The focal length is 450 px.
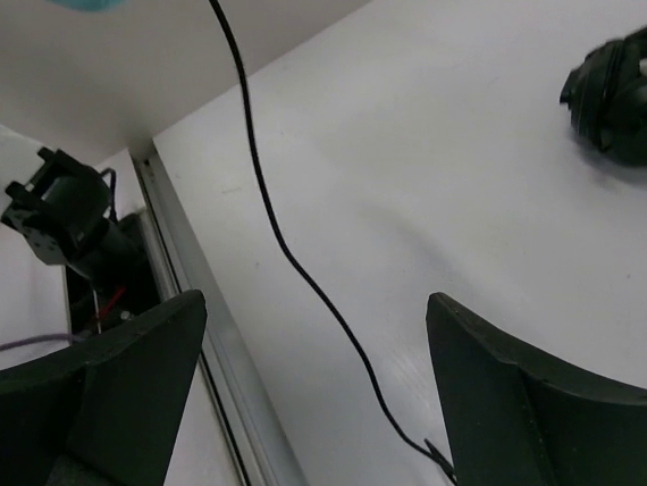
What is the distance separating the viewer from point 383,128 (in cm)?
51.9

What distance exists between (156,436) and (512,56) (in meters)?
0.56

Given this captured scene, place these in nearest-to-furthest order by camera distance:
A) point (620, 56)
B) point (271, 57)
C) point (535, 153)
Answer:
1. point (620, 56)
2. point (535, 153)
3. point (271, 57)

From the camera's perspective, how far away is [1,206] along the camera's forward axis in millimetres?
395

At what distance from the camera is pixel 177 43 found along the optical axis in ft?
2.23

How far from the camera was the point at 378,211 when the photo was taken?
0.44m

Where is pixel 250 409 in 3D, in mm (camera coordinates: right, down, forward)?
(-58, 132, 352)

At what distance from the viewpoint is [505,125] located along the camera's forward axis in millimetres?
447

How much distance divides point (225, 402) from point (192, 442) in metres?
0.04

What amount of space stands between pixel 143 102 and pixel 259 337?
1.606 ft

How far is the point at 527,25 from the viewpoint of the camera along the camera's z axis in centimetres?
54.7

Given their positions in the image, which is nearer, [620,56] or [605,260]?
[605,260]

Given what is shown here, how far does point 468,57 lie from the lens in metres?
0.55

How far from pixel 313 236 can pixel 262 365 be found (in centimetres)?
13.7

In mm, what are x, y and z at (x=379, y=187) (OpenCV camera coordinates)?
(58, -56, 457)

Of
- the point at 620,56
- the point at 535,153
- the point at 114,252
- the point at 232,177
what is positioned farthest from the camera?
the point at 232,177

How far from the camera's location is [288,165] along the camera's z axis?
1.777ft

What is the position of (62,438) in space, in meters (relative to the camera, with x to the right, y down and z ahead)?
(-0.043, 0.032, 0.073)

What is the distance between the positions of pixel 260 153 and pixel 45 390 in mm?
533

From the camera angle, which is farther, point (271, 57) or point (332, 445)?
point (271, 57)

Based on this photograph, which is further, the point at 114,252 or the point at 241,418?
the point at 114,252

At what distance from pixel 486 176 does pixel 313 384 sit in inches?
9.63

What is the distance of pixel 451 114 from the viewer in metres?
0.49
